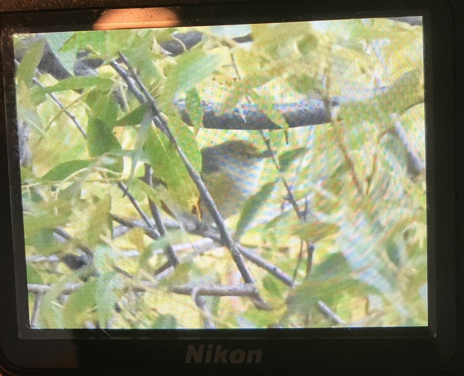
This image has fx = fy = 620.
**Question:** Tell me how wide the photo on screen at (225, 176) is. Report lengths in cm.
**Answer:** 6.1 centimetres.

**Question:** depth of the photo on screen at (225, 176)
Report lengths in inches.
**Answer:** 3.7 inches.

